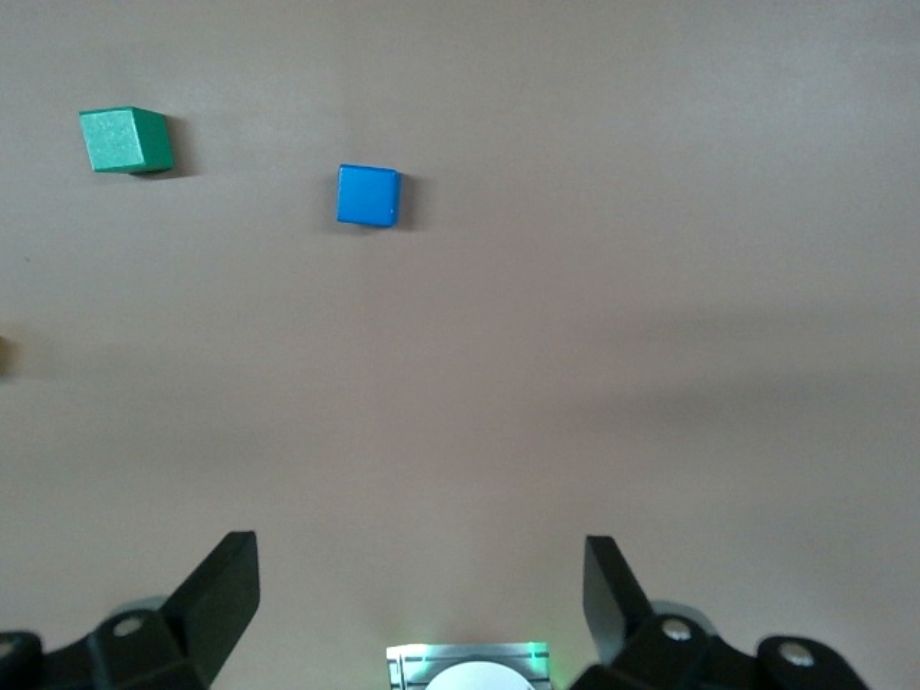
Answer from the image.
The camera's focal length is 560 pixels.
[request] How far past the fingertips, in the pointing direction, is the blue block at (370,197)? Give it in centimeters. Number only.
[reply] 34.5
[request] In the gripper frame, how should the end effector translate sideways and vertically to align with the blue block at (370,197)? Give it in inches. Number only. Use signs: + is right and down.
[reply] [-2.7, -6.0]
